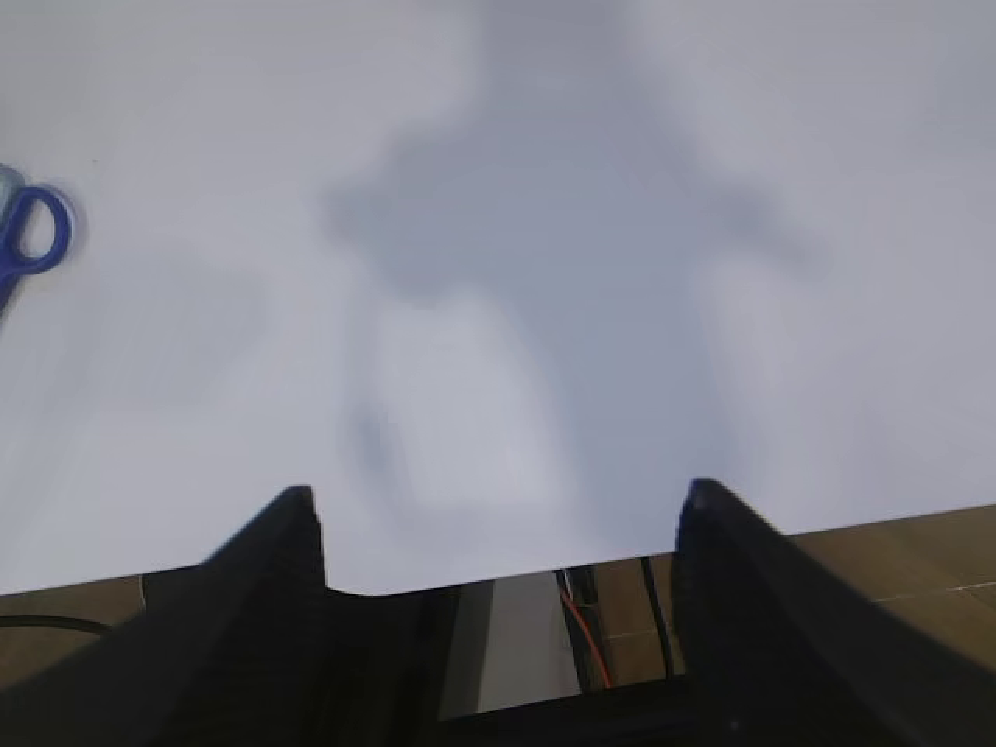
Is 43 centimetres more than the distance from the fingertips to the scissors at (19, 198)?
Yep.
